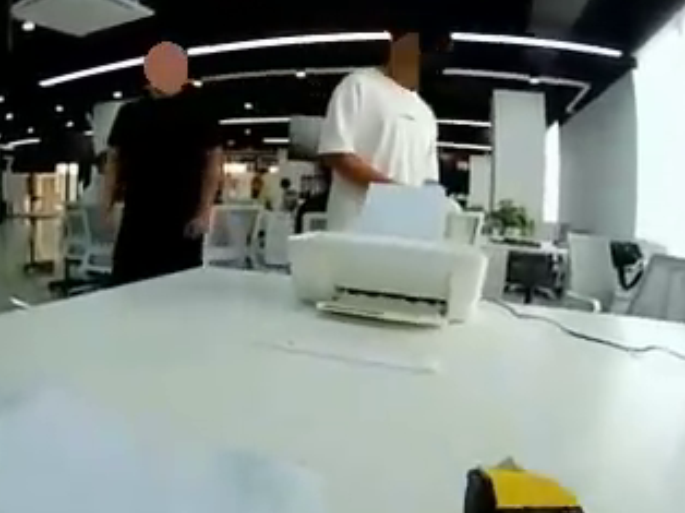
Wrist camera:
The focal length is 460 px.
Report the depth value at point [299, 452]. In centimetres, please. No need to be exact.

Roughly 39 centimetres.

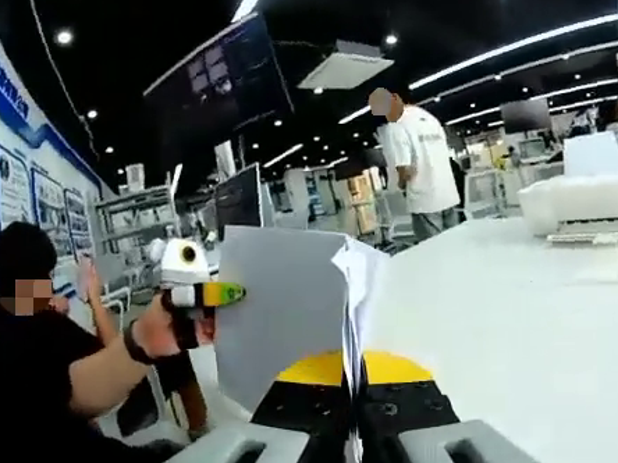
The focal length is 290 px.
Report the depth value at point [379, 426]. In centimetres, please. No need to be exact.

Roughly 6 centimetres.

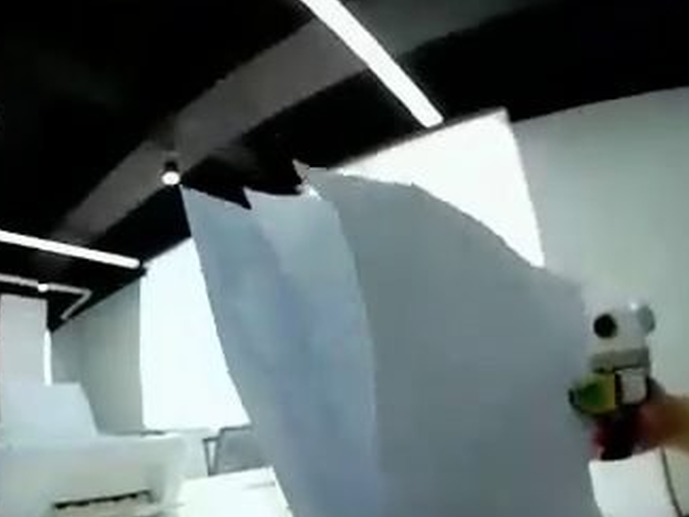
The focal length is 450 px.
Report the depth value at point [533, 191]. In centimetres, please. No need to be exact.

Roughly 252 centimetres.

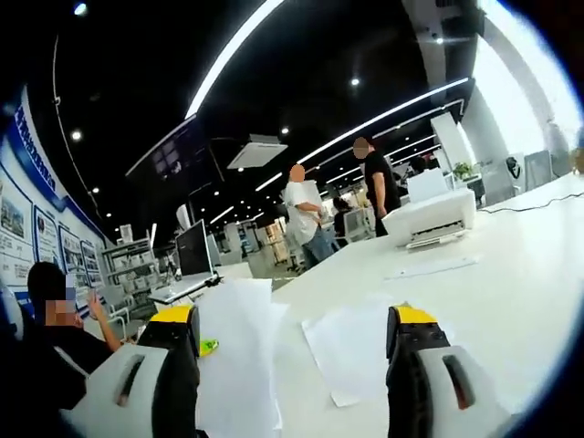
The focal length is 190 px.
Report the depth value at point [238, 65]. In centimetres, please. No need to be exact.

Roughly 164 centimetres.

